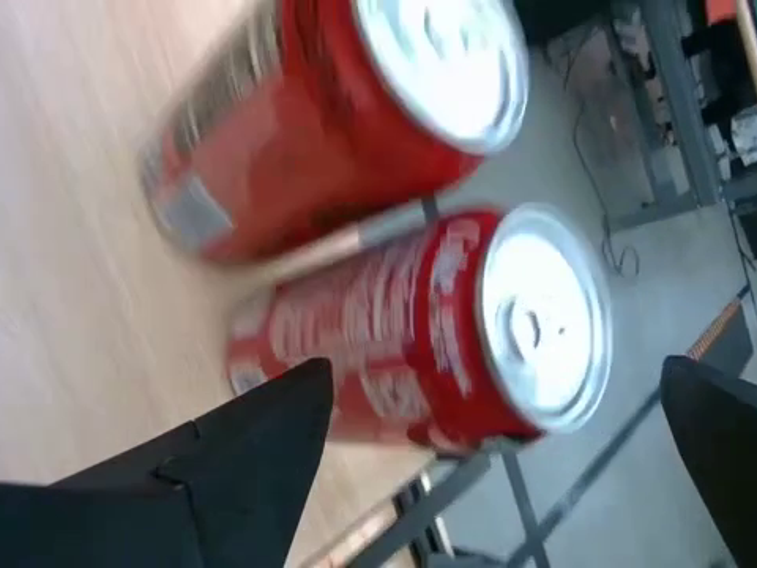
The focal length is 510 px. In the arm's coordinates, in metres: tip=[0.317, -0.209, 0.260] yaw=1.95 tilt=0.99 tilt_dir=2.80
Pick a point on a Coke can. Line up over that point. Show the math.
Coke can: at (453, 321)
Spot straight below the gripper: (503, 373)
Error right in the picture ≈ -0.009 m
Error up in the picture ≈ 0.011 m
Picture right, in the arm's axes = (cos(yaw), sin(yaw)) = (cos(1.95), sin(1.95)) = (-0.370, 0.929)
Picture up, in the arm's axes = (-sin(yaw), cos(yaw)) = (-0.929, -0.370)
Move = error right × picture right + error up × picture up = -0.009 × (-0.370, 0.929) + 0.011 × (-0.929, -0.370) = (-0.007, -0.012) m
New position = tip + move = (0.317, -0.209) + (-0.007, -0.012) = (0.310, -0.221) m
Length of the move = √((-0.007)² + (-0.012)²) = 0.014 m
Already lined up (within 0.02 m)? 0.014 < 0.02, so yes
